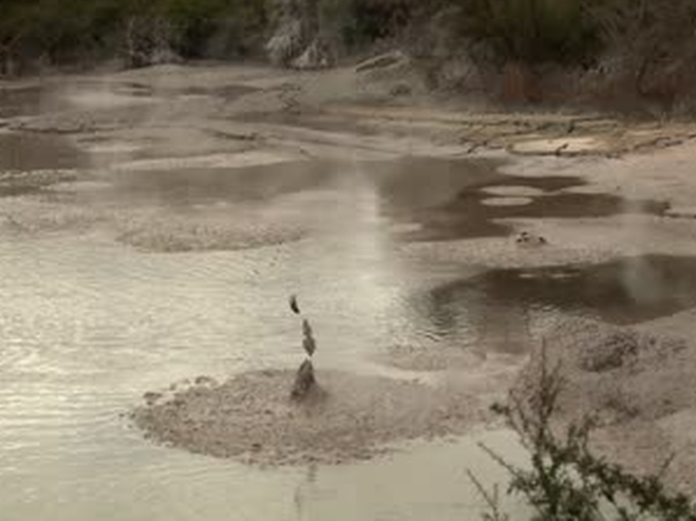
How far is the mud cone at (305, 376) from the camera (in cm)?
980.5
